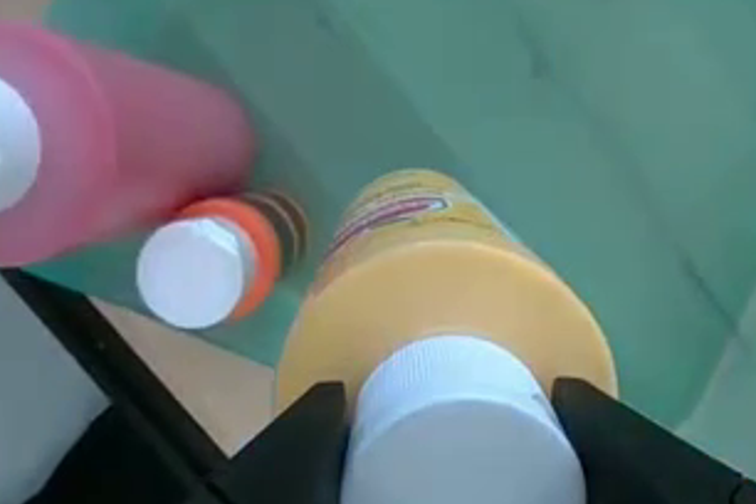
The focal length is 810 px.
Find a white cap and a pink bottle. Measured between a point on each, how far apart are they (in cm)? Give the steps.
White cap: pixel (463, 480), depth ≈ 8.6 cm
Pink bottle: pixel (38, 129), depth ≈ 14.8 cm
Offset across the image ≈ 8.8 cm
Depth offset = 14.8 - 8.6 = 6.2 cm
Total distance = √(offset across the image² + depth offset²) = √(8.8² + 6.2²) = 10.8 cm
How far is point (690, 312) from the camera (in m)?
0.294
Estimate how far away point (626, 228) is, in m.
0.290
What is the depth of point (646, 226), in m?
0.290
